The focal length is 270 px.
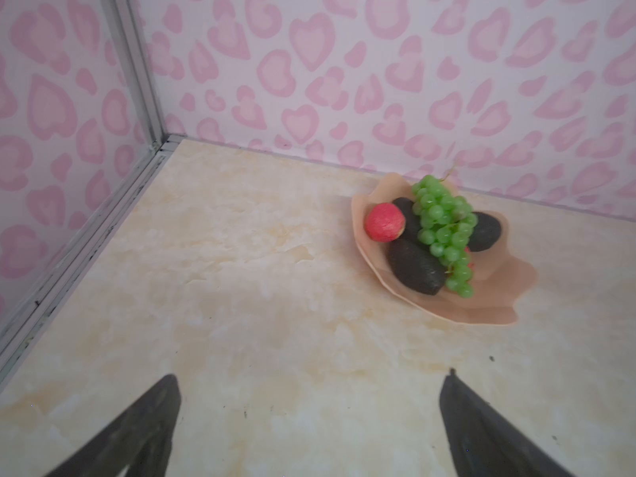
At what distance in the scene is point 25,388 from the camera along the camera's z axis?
243mm

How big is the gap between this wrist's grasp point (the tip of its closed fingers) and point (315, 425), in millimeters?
216

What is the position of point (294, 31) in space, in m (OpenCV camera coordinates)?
(-0.038, -0.308, 0.423)

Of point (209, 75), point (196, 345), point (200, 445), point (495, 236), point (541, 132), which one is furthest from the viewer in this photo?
point (541, 132)

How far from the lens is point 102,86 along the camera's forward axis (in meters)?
0.409

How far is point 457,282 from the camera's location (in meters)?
0.345

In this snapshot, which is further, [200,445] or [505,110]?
[505,110]

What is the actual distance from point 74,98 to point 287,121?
32.8cm

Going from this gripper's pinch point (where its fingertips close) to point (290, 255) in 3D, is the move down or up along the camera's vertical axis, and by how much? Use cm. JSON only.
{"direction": "up", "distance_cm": 2.7}

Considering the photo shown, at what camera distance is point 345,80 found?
47.0 centimetres

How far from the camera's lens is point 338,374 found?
11.91 inches

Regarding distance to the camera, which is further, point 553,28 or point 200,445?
point 553,28

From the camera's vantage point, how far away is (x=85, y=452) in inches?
2.39

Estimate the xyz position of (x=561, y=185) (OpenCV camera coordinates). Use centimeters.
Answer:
(51.4, -10.5, 58.8)

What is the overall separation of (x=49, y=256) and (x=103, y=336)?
18.2cm

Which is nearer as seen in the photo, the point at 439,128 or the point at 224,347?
the point at 224,347

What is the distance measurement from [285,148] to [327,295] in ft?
1.097

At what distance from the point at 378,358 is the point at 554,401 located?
21.3 cm

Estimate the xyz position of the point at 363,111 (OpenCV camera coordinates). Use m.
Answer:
(0.084, -0.222, 0.504)

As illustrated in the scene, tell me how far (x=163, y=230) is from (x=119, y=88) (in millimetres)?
264

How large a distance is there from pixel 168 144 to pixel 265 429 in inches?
20.24

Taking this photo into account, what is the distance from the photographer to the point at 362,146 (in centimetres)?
55.3

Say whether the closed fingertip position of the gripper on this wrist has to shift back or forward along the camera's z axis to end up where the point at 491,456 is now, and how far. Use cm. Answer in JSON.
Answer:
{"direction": "back", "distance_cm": 2.3}

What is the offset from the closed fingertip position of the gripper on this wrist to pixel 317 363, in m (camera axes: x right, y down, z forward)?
(0.003, 0.083, 0.212)

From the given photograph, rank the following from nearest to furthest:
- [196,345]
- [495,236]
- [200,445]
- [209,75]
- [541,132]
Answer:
[200,445] < [196,345] < [495,236] < [209,75] < [541,132]

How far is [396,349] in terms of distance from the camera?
33.3cm

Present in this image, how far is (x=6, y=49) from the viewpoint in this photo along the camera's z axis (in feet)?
0.910
